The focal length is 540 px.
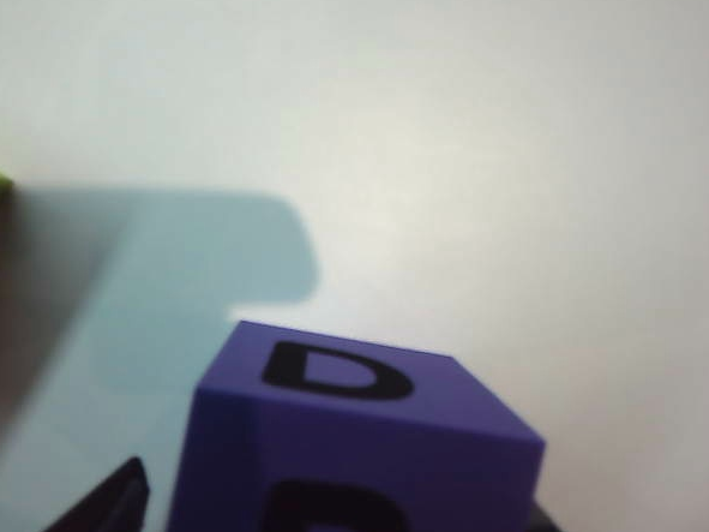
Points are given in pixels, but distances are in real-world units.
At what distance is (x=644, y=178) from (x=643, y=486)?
3.03 inches

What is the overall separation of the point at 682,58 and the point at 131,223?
132mm

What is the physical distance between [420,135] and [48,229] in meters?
0.083

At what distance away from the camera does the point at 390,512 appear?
7.7 centimetres

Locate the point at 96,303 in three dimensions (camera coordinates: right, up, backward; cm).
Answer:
(-5.6, -0.8, -12.0)

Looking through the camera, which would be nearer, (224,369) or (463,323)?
(224,369)

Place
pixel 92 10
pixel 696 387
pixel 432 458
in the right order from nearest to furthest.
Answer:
1. pixel 432 458
2. pixel 92 10
3. pixel 696 387

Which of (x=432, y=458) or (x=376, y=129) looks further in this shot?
(x=376, y=129)

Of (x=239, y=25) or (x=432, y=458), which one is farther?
(x=239, y=25)

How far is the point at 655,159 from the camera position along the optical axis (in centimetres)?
12.9

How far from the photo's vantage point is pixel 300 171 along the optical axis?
122 millimetres

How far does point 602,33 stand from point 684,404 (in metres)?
0.093

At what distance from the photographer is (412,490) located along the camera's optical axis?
3.03 inches

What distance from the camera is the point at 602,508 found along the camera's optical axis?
0.446 feet

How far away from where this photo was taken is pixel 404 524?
0.077 m

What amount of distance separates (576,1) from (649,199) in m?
0.049

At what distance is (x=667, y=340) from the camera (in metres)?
0.134

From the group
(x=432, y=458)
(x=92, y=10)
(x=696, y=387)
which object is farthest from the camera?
(x=696, y=387)

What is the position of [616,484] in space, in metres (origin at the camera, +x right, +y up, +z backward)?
(0.065, -0.055, -0.136)

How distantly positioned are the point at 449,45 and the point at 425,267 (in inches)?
1.99

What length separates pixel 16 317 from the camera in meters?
0.119

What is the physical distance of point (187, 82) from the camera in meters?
0.118

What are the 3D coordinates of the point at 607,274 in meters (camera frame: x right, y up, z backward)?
(0.061, -0.002, -0.131)
